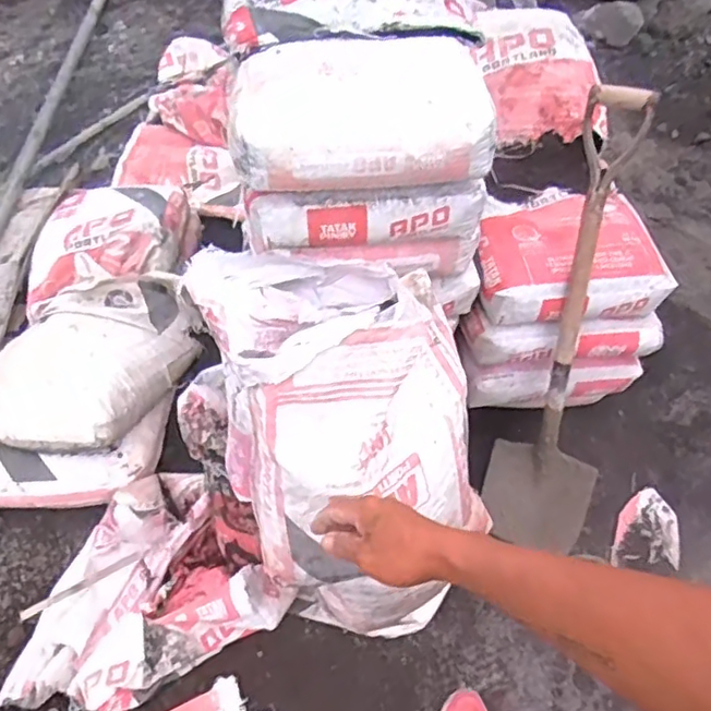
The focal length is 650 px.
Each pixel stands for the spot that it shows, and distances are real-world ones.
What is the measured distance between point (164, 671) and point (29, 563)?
37.2cm

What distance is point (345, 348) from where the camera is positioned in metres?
0.85

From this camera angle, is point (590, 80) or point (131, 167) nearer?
point (590, 80)

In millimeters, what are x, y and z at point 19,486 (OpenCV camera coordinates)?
(-701, 274, 1355)

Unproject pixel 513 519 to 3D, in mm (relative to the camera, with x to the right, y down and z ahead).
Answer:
(318, 332, 1313)

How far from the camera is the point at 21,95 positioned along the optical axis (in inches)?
81.70

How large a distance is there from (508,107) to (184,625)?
117.6 centimetres

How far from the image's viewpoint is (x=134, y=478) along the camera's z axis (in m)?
1.32

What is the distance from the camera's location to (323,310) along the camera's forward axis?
3.386 ft

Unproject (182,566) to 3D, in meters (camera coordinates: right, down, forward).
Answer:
(-0.345, 0.421, 1.296)

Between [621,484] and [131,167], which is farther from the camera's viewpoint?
[131,167]

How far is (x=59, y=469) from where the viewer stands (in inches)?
52.26

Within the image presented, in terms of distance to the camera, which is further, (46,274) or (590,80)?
(46,274)

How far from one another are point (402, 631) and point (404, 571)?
2.619 ft

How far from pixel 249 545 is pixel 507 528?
1.706 ft

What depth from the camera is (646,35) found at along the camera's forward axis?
84.00 inches

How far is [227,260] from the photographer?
3.305 ft

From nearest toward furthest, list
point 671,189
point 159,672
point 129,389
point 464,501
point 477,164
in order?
1. point 477,164
2. point 464,501
3. point 159,672
4. point 129,389
5. point 671,189

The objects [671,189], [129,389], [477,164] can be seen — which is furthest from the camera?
[671,189]

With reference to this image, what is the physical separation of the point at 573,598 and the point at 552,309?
0.82 metres

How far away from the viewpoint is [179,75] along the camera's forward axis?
6.808 feet

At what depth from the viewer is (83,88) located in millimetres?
2049

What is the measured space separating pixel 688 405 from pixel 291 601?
948 millimetres
